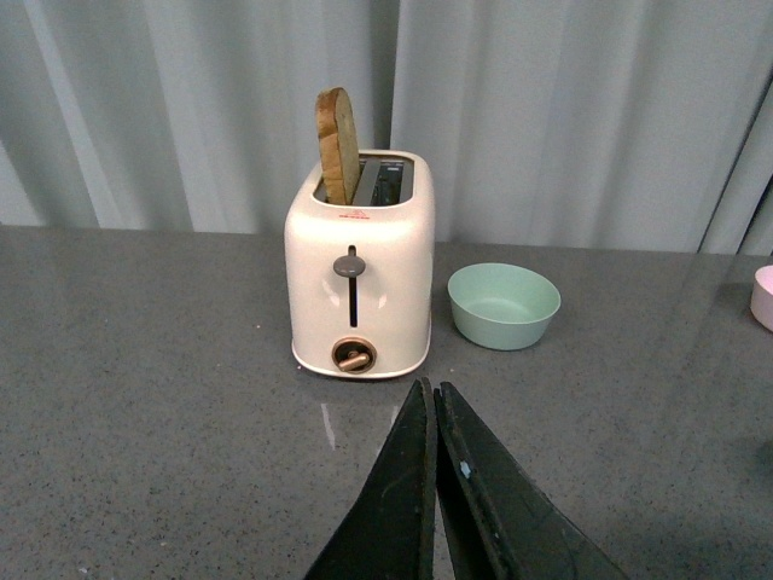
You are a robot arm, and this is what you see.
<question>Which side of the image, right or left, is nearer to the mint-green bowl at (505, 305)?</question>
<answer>right</answer>
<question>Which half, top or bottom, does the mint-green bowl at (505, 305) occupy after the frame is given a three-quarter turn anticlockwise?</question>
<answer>bottom</answer>
